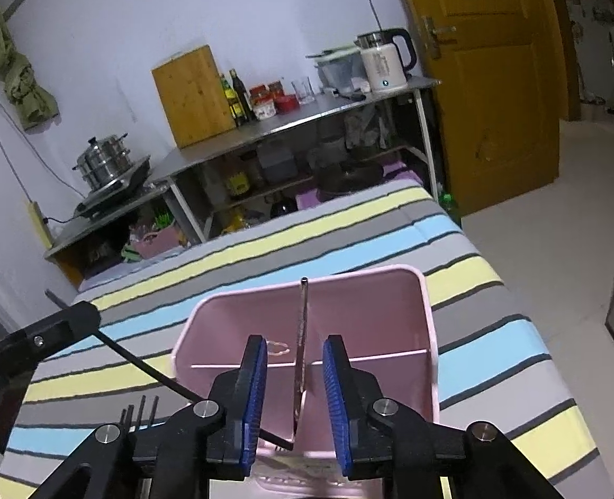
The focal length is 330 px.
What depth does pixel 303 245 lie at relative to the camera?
487 mm

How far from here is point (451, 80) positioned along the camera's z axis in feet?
3.778

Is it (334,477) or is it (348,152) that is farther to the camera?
(348,152)

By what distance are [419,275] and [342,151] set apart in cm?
139.8

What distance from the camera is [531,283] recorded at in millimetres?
1088

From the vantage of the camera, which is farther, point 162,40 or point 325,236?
point 162,40

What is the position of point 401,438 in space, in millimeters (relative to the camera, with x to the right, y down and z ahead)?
(23, 44, 65)

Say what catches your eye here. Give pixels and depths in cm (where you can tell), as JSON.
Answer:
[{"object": "thin metal utensil", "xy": [303, 327]}, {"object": "pink divided utensil holder", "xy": [379, 311], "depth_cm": 19.5}, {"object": "black chopstick", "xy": [136, 359]}]

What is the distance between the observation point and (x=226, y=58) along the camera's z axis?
4.312 feet

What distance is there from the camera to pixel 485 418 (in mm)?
204

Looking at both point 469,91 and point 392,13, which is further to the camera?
point 392,13

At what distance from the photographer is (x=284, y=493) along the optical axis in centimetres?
20.7

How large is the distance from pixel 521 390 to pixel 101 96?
1856mm

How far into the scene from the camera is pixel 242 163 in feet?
4.886

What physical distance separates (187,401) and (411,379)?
258 millimetres

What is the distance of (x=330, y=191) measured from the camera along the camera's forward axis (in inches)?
53.78

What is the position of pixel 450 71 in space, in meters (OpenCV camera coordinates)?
(0.610, -0.753, 1.130)

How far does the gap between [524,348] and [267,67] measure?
1526mm
